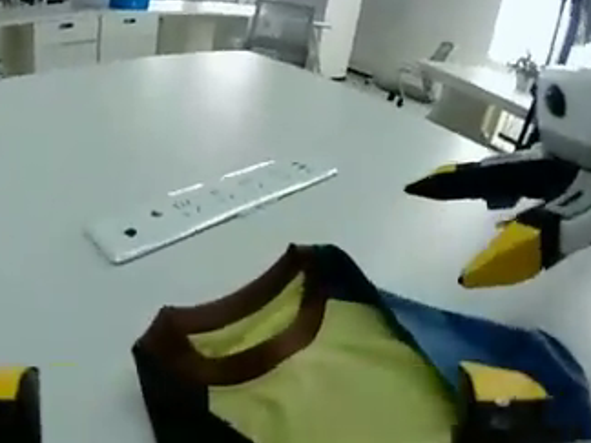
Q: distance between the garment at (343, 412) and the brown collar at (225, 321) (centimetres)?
9.1 cm
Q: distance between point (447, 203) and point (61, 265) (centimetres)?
43.6 cm
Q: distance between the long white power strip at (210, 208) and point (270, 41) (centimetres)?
266.7 cm
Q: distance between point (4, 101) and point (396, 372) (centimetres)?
65.2 cm
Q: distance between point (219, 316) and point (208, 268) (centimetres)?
6.4 cm
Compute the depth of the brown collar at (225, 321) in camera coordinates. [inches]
9.0 in
